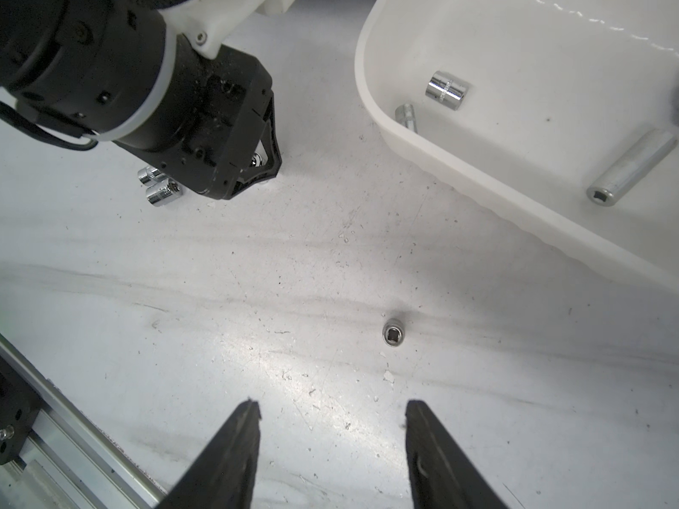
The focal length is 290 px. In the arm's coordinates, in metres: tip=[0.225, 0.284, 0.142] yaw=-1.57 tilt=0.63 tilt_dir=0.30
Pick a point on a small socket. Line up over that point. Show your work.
Small socket: at (394, 335)
Where the gripper would land: (370, 348)
Offset right in the image: about 0.018 m
Offset up in the image: about 0.012 m
Image right, in the arm's axes = (cos(yaw), sin(yaw)) = (cos(-1.57), sin(-1.57)) = (0.001, -1.000)
Image up, in the arm's axes = (-sin(yaw), cos(yaw)) = (1.000, 0.001)
Move = offset right * image right + offset up * image up = 0.018 * (0.001, -1.000) + 0.012 * (1.000, 0.001) = (0.012, -0.018) m
Target = tip + move = (0.225, 0.284) + (0.012, -0.018) = (0.237, 0.266) m
Distance to move = sqrt(0.012^2 + (-0.018)^2) = 0.022 m
Lined up before the move (within 0.02 m)? 0.022 >= 0.02, so no
